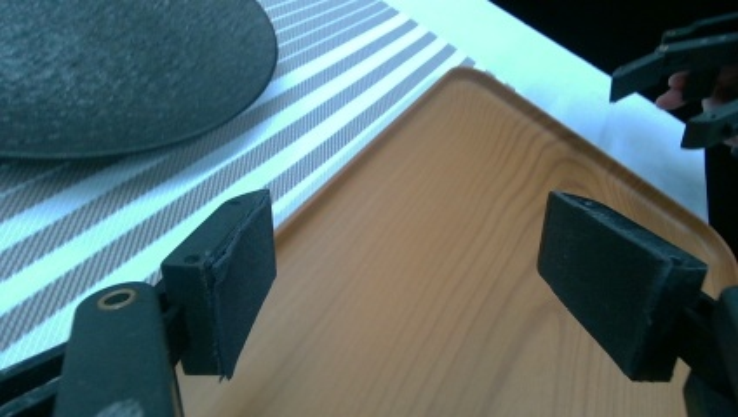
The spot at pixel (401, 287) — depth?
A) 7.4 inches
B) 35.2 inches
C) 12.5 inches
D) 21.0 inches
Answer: A)
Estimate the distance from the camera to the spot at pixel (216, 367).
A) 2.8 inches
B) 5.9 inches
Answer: A)
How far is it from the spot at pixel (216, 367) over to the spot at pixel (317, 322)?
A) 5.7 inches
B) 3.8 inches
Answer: B)
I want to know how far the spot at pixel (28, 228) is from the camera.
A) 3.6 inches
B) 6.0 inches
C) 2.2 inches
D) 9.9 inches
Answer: B)
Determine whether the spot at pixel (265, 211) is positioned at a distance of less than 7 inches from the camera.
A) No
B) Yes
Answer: B)
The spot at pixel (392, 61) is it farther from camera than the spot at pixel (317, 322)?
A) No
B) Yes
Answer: B)
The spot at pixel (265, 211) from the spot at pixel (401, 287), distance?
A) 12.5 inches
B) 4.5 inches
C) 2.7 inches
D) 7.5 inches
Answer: B)
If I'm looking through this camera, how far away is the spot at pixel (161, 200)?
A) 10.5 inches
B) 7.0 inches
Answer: B)
